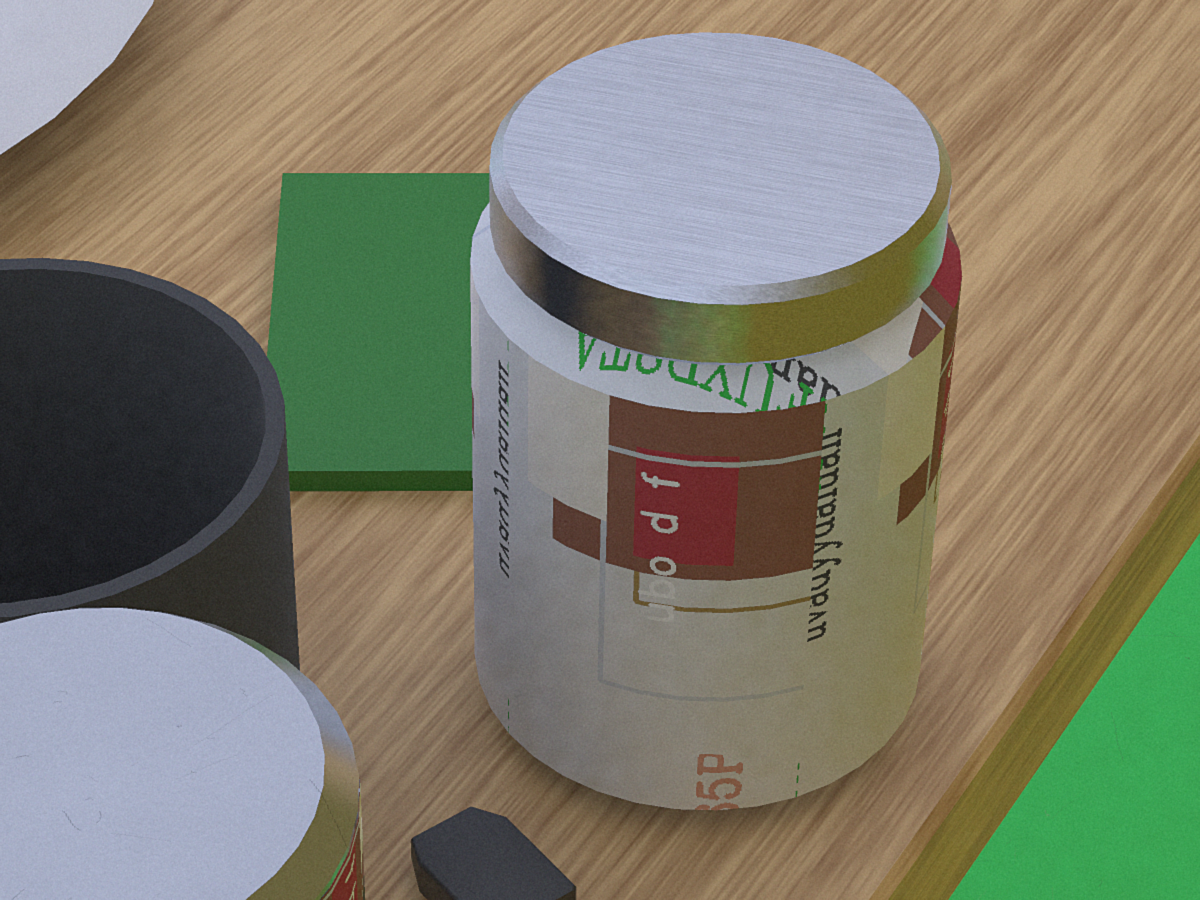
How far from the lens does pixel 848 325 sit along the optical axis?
50.1 cm

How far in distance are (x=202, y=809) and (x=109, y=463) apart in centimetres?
18.8

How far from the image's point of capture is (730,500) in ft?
1.681

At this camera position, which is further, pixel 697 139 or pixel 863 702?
pixel 863 702

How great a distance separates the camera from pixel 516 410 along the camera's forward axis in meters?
0.521

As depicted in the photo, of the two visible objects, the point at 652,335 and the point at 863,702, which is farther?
the point at 863,702

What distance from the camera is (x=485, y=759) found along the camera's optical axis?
0.573m

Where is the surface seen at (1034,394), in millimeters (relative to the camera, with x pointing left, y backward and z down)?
(-84, -651, -11)

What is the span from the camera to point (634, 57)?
538mm

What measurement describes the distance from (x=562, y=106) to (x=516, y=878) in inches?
4.89

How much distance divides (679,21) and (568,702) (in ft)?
0.798

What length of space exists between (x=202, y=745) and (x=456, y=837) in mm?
150

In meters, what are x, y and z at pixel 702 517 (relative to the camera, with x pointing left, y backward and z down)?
(-0.016, -0.515, 0.010)

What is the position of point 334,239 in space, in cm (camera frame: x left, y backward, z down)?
(5.4, -67.7, -4.2)

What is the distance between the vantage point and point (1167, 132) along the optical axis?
72.0 cm

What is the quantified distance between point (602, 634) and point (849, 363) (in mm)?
64

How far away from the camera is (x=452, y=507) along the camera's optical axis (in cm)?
62.3

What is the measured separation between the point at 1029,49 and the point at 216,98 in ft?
0.589

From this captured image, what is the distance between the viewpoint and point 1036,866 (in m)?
1.471

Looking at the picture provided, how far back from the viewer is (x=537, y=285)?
0.507 metres

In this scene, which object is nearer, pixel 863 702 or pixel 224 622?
pixel 224 622
